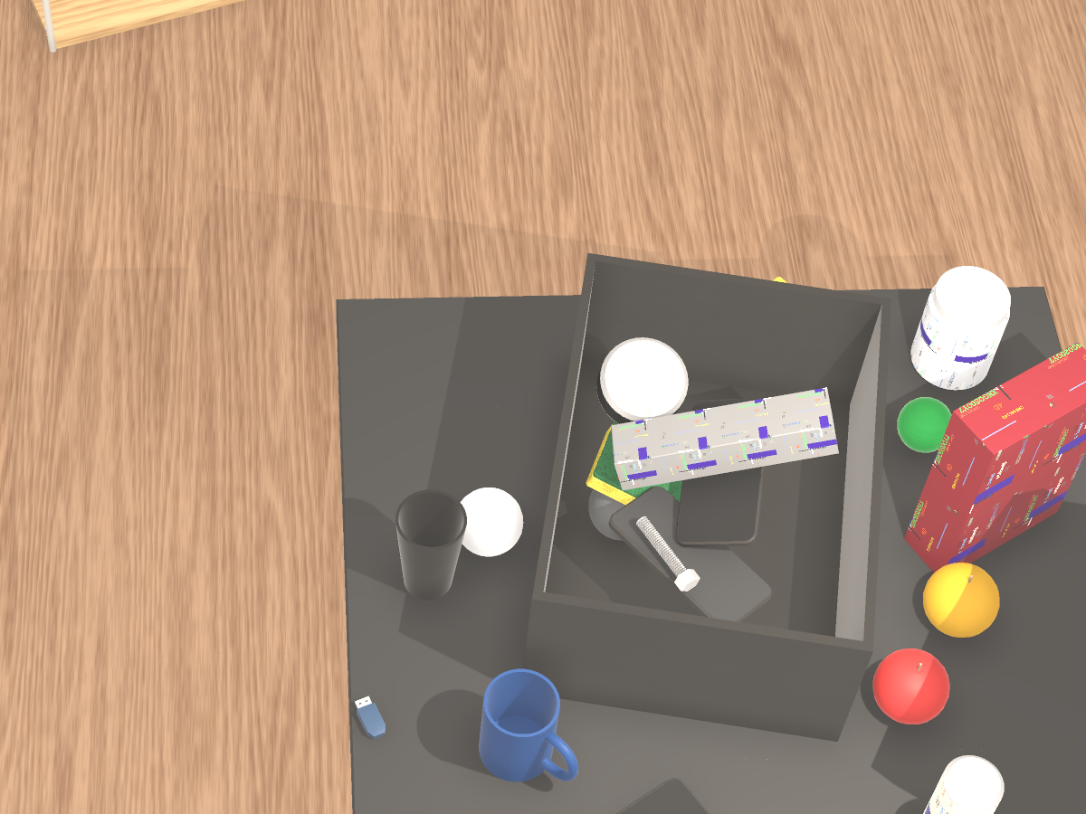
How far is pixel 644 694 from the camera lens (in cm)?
200.2

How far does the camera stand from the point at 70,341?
9.831ft

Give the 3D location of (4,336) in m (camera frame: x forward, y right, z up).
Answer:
(2.993, -0.741, 0.097)

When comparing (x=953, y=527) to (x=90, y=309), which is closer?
(x=953, y=527)

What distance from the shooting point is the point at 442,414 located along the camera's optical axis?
2212 mm

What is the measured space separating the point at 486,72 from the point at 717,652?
162.6 cm

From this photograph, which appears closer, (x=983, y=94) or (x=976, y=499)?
(x=976, y=499)

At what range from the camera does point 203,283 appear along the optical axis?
3073 millimetres

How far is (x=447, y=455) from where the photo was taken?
2183 mm

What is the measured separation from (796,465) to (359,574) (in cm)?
45.9

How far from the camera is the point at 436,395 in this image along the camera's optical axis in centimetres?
222.6

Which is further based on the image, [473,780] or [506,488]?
[506,488]

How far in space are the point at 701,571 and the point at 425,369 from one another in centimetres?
40.5

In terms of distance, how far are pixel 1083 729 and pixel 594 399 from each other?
1.914 ft

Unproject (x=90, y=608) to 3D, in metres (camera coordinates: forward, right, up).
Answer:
(2.753, -0.574, -0.255)

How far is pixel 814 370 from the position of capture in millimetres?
2216

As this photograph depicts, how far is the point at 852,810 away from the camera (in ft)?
6.512
